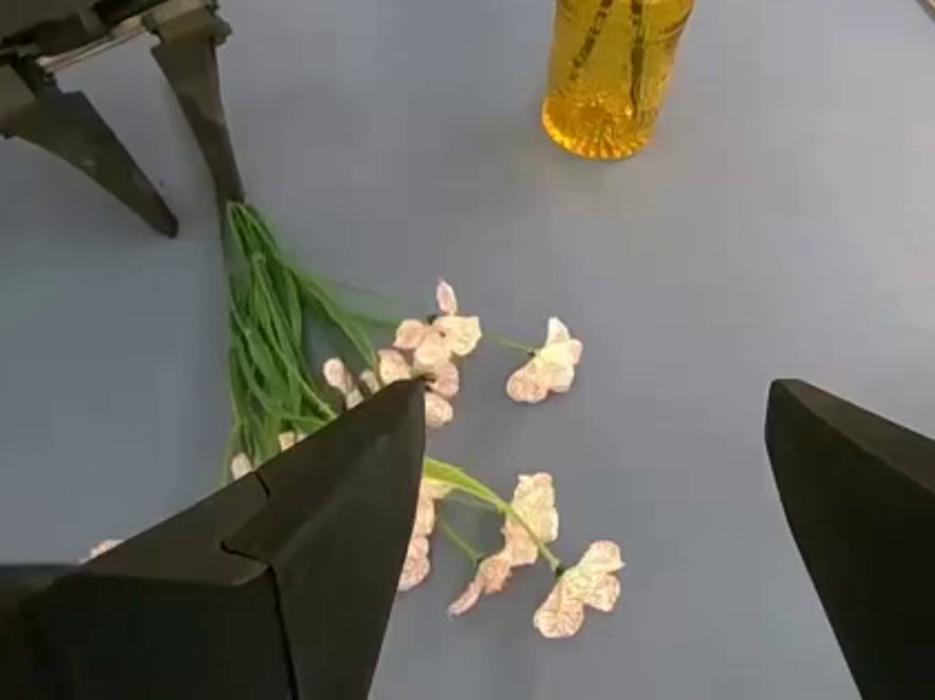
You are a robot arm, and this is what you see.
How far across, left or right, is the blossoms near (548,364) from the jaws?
Left by 0.9cm.
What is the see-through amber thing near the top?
It looks like an amber glass container, such as a vase, with dark stem-like things inside.
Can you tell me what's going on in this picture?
Dark gripper jaws hover over a grayish-blue surface where a bunch of pale flowers with green stems lies, with part of an amber glass container and another gripper also in view.
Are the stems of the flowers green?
Yes, the stems are green.
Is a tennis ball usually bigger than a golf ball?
Yes, a tennis ball is bigger than a golf ball.
